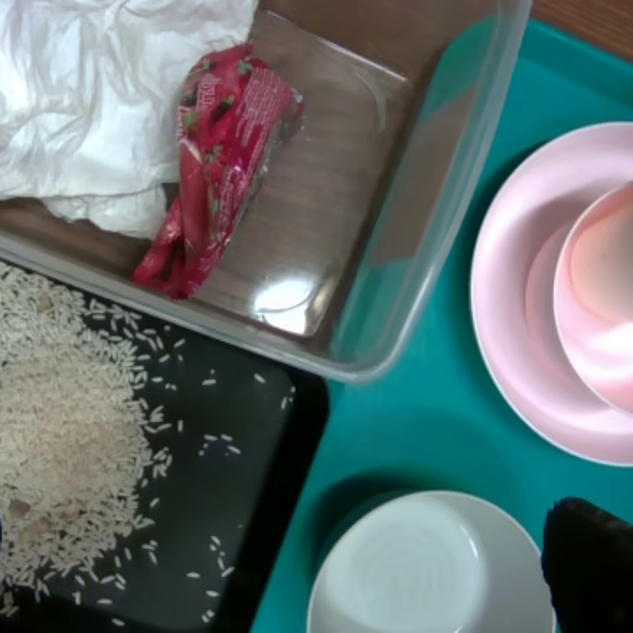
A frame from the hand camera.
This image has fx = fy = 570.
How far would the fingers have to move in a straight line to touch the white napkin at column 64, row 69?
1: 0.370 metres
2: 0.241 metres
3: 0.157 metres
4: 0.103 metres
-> 2
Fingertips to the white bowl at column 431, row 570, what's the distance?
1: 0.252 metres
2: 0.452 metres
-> 1
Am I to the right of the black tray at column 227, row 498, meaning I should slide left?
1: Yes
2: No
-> 1
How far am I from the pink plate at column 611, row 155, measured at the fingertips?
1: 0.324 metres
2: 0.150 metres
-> 1
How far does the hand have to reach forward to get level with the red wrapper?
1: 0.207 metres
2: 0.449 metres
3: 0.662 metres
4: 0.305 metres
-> 1
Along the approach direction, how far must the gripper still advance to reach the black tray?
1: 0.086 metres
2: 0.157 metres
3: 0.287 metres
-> 2
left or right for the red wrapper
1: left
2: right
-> 1
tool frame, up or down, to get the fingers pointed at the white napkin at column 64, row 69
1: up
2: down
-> 1
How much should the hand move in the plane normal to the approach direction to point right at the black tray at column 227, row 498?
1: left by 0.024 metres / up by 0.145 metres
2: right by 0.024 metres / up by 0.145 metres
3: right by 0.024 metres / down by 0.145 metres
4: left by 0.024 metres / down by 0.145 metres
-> 4
